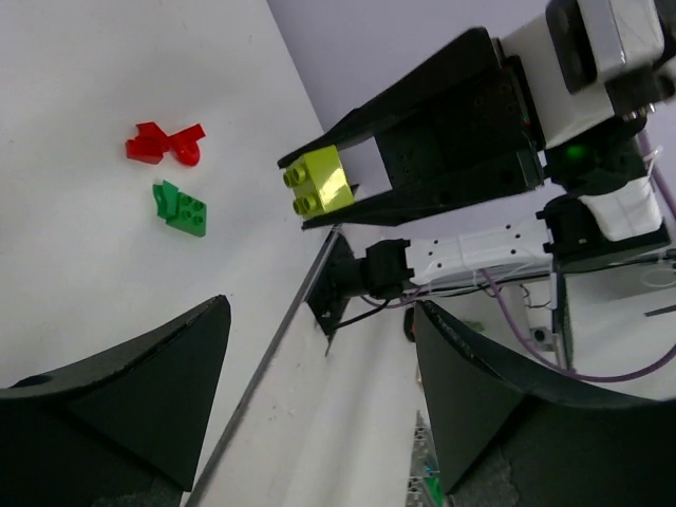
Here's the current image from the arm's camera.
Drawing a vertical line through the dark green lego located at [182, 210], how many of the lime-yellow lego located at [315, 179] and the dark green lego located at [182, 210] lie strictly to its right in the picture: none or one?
one
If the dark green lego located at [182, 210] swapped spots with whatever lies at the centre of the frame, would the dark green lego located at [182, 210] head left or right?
right
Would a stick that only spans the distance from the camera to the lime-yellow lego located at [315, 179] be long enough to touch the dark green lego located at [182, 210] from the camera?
no
